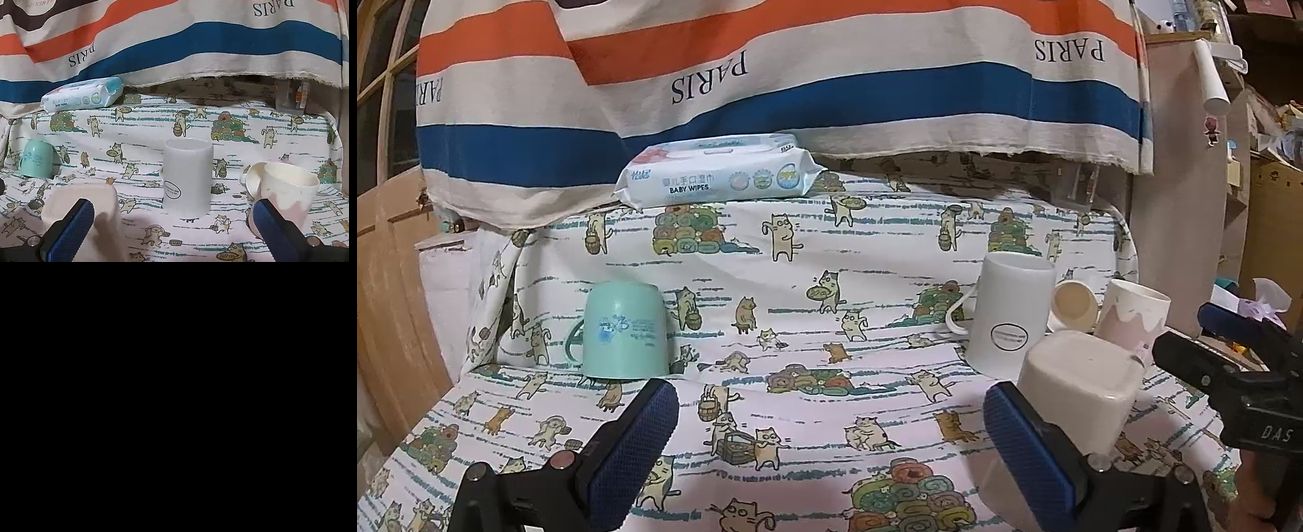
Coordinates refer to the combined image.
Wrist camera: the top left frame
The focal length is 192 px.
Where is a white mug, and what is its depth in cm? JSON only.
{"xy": [187, 175], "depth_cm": 26.4}
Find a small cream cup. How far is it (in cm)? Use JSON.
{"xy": [253, 180], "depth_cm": 37.0}
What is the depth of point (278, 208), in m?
0.195
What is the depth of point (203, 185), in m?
0.274
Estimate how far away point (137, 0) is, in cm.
35.3
